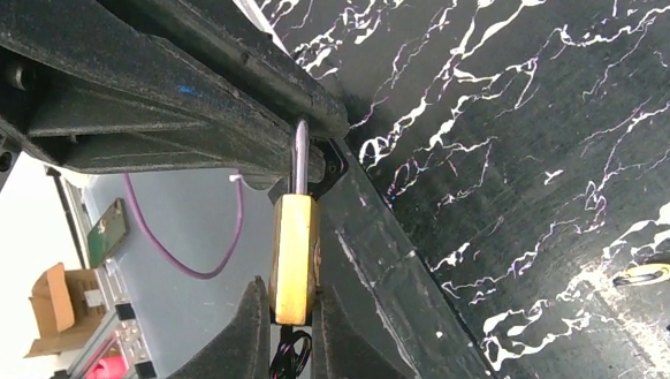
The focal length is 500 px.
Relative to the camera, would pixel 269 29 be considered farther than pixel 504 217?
Yes

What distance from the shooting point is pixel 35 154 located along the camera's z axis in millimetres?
139

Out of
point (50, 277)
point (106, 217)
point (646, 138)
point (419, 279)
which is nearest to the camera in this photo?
point (646, 138)

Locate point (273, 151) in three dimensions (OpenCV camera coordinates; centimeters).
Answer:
(-1.7, -1.0, 13.7)

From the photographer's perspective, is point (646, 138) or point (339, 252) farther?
point (339, 252)

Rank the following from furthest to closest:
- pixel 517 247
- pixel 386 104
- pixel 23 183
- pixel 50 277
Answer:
pixel 23 183 > pixel 50 277 > pixel 386 104 > pixel 517 247

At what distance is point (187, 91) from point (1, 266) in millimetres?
2612

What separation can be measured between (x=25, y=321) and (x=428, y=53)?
230.8 centimetres

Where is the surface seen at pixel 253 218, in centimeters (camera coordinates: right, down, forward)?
(-10.2, 3.6, 61.7)

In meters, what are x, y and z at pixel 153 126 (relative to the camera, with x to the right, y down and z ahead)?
(-0.047, -0.016, 0.128)

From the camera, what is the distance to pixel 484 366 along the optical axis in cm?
42.5

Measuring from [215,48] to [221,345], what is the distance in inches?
2.67

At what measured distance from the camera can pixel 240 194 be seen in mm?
632

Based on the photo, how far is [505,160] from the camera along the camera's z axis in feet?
1.384

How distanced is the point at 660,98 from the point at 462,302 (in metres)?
0.210

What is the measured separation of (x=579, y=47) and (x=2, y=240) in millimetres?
2642

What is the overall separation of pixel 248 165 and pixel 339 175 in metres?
0.385

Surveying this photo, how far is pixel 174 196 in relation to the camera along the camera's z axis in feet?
2.404

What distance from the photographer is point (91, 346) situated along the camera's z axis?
0.872 m

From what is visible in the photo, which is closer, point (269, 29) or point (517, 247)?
point (517, 247)

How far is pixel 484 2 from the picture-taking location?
441mm

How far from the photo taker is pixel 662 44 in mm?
360

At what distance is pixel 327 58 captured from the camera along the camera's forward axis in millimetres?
551
